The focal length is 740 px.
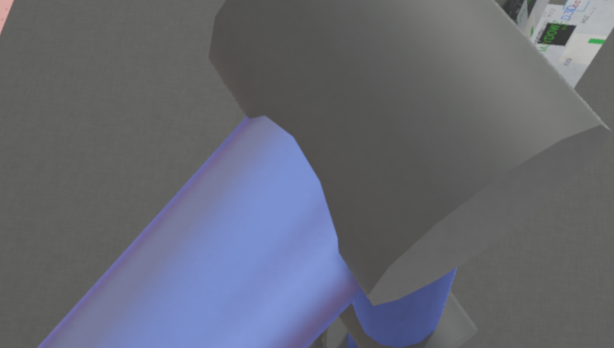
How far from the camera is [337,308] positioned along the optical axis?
0.252 metres

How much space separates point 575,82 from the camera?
2.981 feet

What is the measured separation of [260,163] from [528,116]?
0.083m

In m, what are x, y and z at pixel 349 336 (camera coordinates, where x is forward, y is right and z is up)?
(0.734, 0.043, -0.161)

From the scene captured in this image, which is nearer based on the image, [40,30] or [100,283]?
[100,283]

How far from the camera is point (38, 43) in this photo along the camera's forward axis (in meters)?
0.953

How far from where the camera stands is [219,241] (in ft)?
0.770

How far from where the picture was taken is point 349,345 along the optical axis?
2.430ft

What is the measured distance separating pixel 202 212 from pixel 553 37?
690 mm

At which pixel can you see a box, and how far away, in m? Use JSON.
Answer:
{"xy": [573, 16], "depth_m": 0.798}

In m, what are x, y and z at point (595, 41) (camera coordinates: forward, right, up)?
(0.833, 0.325, 0.149)

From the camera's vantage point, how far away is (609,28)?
2.656 ft

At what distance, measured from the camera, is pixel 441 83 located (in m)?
0.207

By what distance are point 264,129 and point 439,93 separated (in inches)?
2.40

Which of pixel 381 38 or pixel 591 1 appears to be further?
pixel 591 1

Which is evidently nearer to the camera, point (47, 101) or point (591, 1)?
point (591, 1)

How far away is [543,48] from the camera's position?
85.4cm

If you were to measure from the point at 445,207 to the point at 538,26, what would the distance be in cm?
68.0
